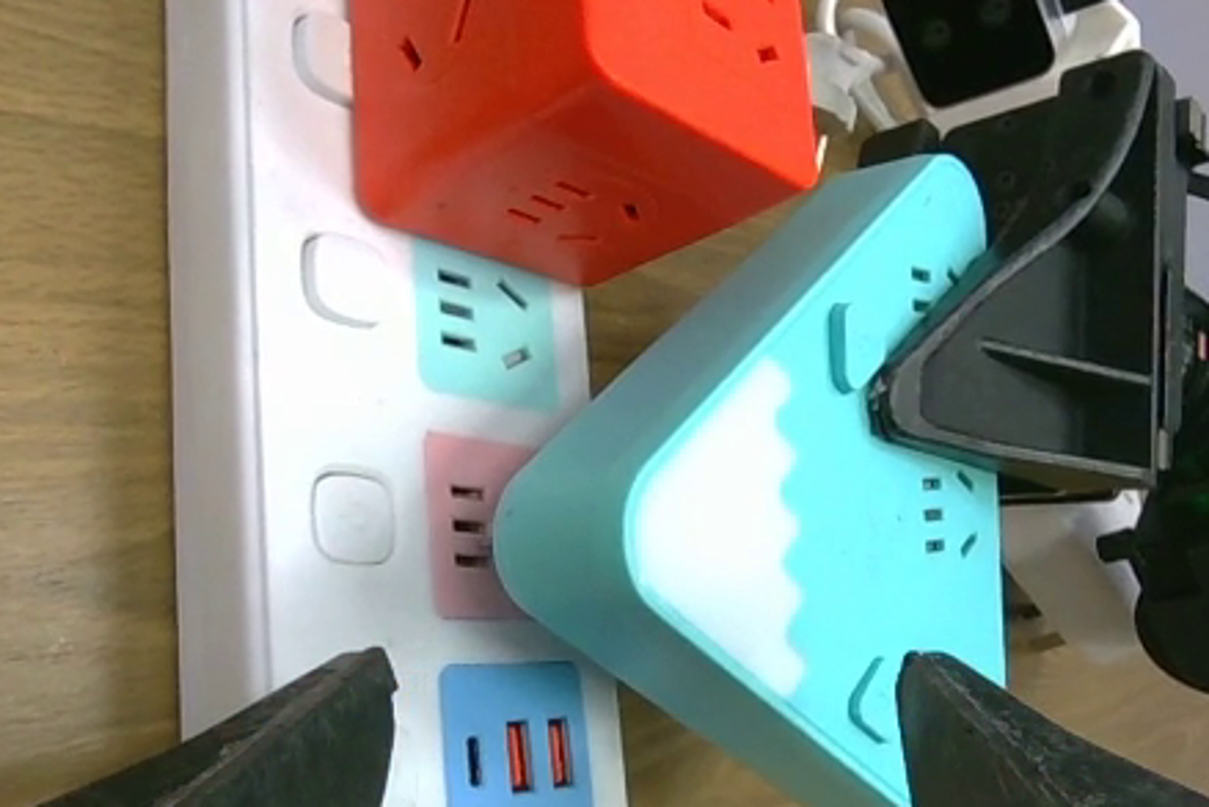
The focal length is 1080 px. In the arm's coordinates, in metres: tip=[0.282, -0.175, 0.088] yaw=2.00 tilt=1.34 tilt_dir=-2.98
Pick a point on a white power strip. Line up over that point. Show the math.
White power strip: at (370, 373)
Where the gripper would land: (431, 715)
Gap right in the picture ≈ -0.019 m
Gap up in the picture ≈ 0.057 m
Picture right, in the arm's axes = (cos(yaw), sin(yaw)) = (cos(2.00), sin(2.00)) = (-0.416, 0.909)
Picture up, in the arm's axes = (-sin(yaw), cos(yaw)) = (-0.909, -0.416)
Move = gap right * picture right + gap up * picture up = -0.019 * (-0.416, 0.909) + 0.057 * (-0.909, -0.416) = (-0.044, -0.041) m
Target = tip + move = (0.282, -0.175) + (-0.044, -0.041) = (0.238, -0.216) m
Length of the move = sqrt((-0.044)^2 + (-0.041)^2) = 0.060 m
Lined up before moving (within 0.02 m)? 0.060 >= 0.02, so no
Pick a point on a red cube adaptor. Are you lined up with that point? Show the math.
Red cube adaptor: at (579, 61)
Where the gripper would land: (431, 715)
Gap right in the picture ≈ -0.023 m (measured parallel to the ground, though from here the point appears right of the landing spot)
Gap up in the picture ≈ 0.083 m
Picture right, in the arm's axes = (cos(yaw), sin(yaw)) = (cos(2.00), sin(2.00)) = (-0.416, 0.909)
Picture up, in the arm's axes = (-sin(yaw), cos(yaw)) = (-0.909, -0.416)
Move = gap right * picture right + gap up * picture up = -0.023 * (-0.416, 0.909) + 0.083 * (-0.909, -0.416) = (-0.066, -0.055) m
Target = tip + move = (0.282, -0.175) + (-0.066, -0.055) = (0.216, -0.230) m
Length of the move = sqrt((-0.066)^2 + (-0.055)^2) = 0.086 m
Lined up (within 0.02 m)? 0.086 >= 0.02, so no
